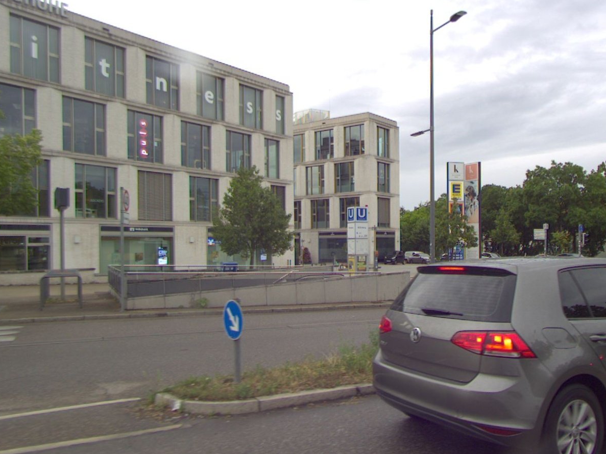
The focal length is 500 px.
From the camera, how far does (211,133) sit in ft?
134

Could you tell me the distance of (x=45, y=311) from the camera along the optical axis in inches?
505

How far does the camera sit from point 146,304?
14.2 meters

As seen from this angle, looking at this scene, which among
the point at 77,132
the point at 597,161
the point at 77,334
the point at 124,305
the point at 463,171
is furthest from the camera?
the point at 597,161

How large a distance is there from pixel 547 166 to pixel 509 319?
72485 millimetres

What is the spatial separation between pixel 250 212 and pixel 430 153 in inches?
578

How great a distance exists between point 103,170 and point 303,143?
101ft

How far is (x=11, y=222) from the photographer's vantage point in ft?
99.0

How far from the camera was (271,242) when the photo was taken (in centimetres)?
3067

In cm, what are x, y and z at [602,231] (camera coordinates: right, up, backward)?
(4634, -61, -7458)

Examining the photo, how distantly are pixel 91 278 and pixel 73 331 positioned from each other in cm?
1416

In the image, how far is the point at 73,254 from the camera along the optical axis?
32.6 meters

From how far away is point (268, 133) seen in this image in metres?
45.4

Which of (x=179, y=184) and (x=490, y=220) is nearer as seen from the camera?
(x=179, y=184)

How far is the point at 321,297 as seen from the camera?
16448mm

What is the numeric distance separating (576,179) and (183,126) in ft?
176

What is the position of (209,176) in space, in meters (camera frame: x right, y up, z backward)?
(-7.39, 3.83, -40.95)

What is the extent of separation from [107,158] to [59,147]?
3050 millimetres

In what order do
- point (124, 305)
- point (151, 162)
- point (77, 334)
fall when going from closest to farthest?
point (77, 334)
point (124, 305)
point (151, 162)

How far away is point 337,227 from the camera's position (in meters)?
58.3

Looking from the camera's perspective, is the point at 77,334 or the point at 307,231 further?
the point at 307,231

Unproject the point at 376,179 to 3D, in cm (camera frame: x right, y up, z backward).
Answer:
(862, 530, -5810)

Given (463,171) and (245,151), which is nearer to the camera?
(245,151)
